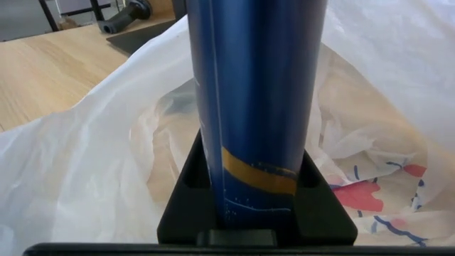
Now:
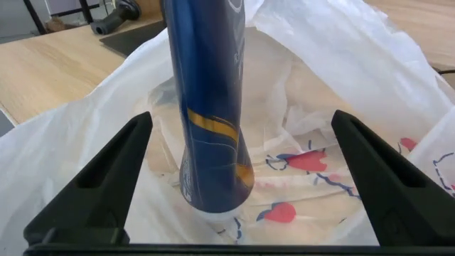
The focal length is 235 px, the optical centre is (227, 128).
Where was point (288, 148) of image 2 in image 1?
[330, 176]
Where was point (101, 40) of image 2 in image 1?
[108, 39]
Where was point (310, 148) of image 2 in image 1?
[358, 178]
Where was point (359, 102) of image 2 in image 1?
[432, 122]
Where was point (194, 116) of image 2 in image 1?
[233, 165]
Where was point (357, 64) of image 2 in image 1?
[437, 72]
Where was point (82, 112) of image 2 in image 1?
[64, 128]
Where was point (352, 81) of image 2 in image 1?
[425, 94]
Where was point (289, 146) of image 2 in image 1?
[331, 174]
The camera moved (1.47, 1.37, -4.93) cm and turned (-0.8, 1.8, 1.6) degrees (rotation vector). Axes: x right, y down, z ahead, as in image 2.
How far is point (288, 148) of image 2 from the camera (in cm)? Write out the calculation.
Same point in image 1: (330, 176)
Lens distortion: small
Without the rotation = (330, 176) rotated by (0.8, -1.8, -1.6) degrees = (322, 169)
Parallax in x = 322 - 288 = 34 px
Pixels from centre = 322 - 227 = 95 px
Depth = (focal length · move right - pixels from centre · move ahead) / parallax = (235 · 1.47 - 95 · (-4.93)) / 34 = (345.45 - (-468.35)) / 34 = 813.8 / 34 = 23.9 cm
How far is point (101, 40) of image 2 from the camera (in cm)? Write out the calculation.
Same point in image 1: (108, 39)
Lens distortion: small
Without the rotation = (108, 39) rotated by (0.8, -1.8, -1.6) degrees = (95, 37)
Parallax in x = 95 - 101 = -6 px, too small to triangulate
Estimated depth ≈ 51.5 cm
